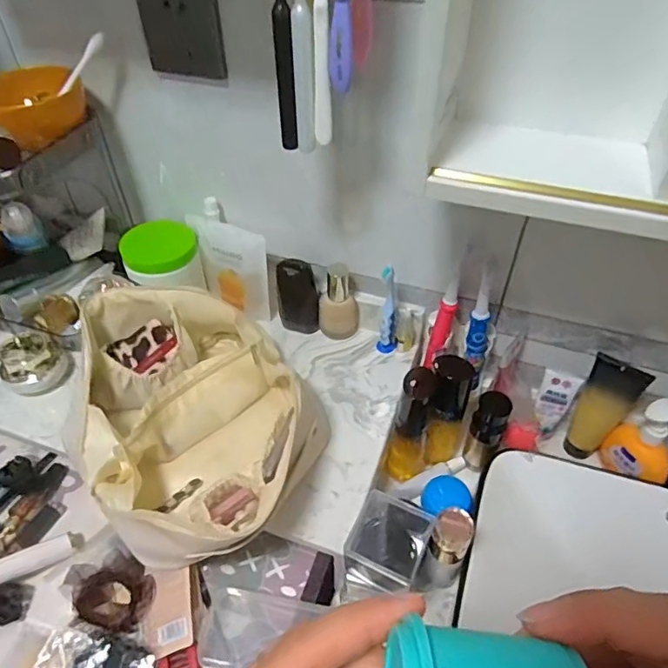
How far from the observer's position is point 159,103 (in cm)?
57.9

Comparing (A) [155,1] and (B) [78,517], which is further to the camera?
(B) [78,517]

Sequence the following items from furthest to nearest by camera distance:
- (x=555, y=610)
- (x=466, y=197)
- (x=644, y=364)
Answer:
(x=644, y=364), (x=466, y=197), (x=555, y=610)

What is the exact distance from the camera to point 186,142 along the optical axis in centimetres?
60.0

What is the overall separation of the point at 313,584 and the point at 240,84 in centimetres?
50.2

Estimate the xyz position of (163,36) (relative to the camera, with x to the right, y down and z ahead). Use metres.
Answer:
(-0.168, -0.295, 0.526)

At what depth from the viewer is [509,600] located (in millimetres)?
619

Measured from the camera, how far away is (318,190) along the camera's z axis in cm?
59.2

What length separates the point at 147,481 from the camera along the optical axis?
1.743 ft

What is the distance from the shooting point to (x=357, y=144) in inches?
21.19

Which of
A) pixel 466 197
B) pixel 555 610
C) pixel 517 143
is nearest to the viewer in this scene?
pixel 555 610

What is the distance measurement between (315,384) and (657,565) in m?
0.437

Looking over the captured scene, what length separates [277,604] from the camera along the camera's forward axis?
19.59 inches

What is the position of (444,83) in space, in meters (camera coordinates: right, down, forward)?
(0.096, -0.218, 0.462)

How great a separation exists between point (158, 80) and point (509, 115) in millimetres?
360

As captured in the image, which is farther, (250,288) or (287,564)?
(250,288)

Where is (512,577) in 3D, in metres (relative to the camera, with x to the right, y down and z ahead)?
(0.210, 0.287, 0.625)

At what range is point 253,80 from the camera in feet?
1.751

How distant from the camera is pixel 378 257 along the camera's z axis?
631mm

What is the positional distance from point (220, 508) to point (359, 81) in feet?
1.354

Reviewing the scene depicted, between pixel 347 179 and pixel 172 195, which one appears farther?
pixel 172 195

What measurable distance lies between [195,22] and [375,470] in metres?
0.483

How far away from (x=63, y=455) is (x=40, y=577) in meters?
0.124
